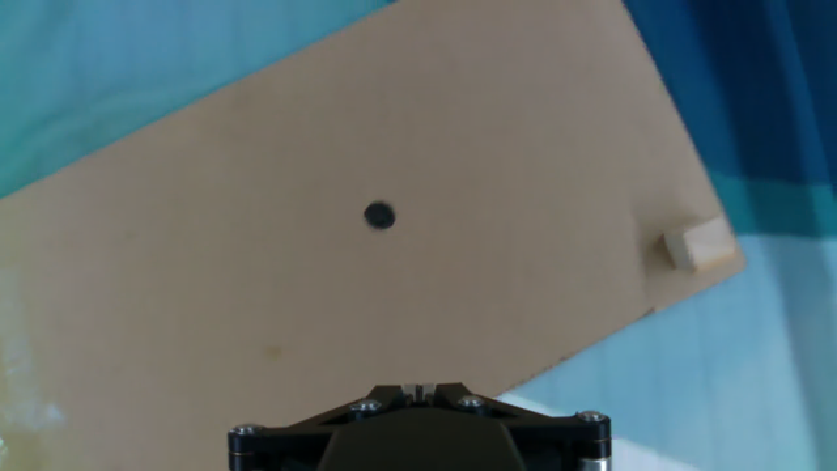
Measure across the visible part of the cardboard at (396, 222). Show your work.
True size ≈ 50.3 cm
Edges: (49, 394), (664, 91)
Size in pixels = √((664 - 49)² + (394 - 91)²) = 686 px
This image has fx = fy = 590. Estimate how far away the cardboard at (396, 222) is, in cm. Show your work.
Depth = focal length · true size / size in pixels = 590 · 50.3 / 686 = 43.3 cm
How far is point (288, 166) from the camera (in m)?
0.437
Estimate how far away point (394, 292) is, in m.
0.438
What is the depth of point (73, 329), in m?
0.430
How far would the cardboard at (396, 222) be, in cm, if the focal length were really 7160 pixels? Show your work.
Depth = focal length · true size / size in pixels = 7160 · 50.3 / 686 = 525.0 cm
